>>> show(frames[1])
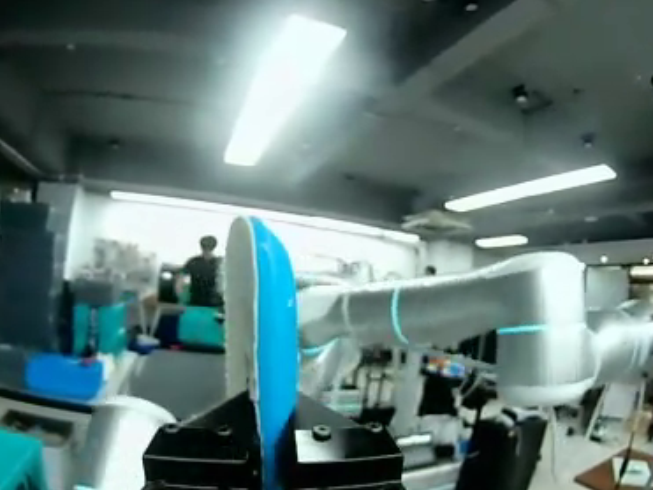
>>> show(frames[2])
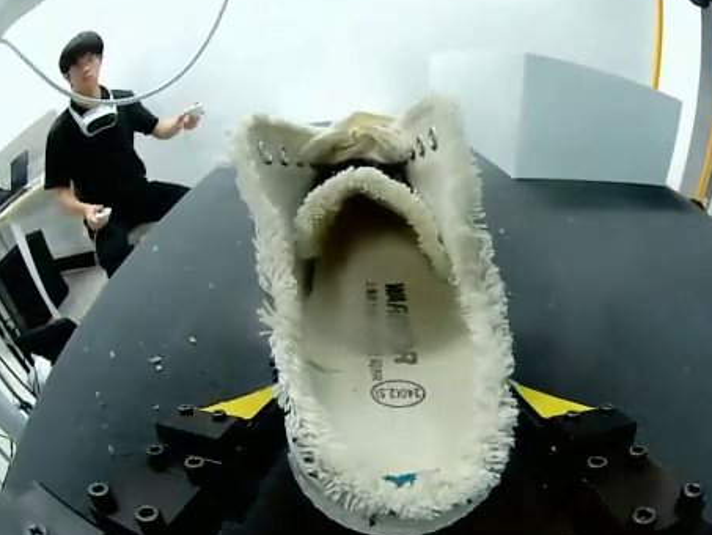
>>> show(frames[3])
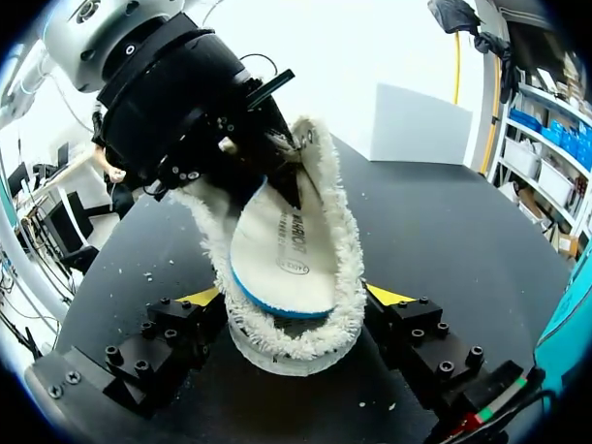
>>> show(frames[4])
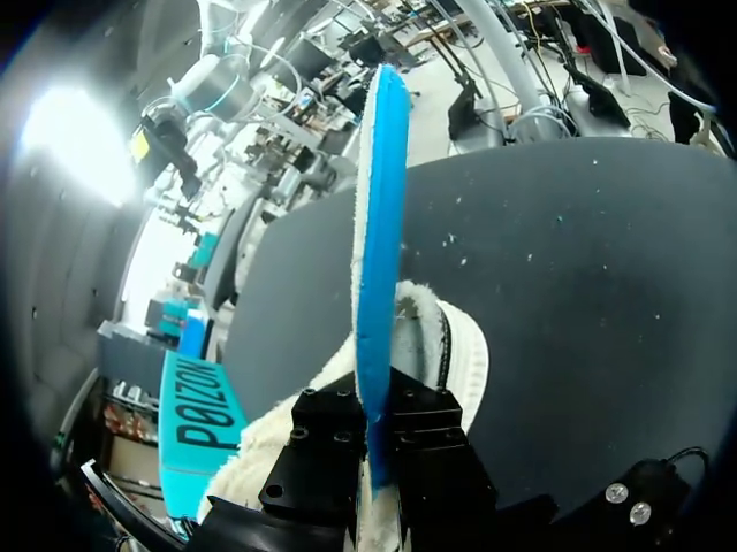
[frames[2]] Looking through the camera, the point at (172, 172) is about 1.49 meters away.
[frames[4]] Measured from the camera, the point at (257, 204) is 1.07 meters away.
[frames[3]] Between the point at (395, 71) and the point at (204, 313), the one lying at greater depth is the point at (395, 71).
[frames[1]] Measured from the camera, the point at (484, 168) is 4.26 meters away.
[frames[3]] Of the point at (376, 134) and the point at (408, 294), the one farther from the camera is the point at (376, 134).
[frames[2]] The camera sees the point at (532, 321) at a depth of 0.15 meters.
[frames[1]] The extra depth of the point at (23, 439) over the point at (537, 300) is 0.07 meters.
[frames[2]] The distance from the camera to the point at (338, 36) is 1.16 meters.
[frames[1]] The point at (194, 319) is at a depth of 2.80 meters.
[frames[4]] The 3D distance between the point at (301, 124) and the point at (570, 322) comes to 2.38 meters.
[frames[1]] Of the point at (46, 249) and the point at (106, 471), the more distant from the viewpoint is the point at (46, 249).
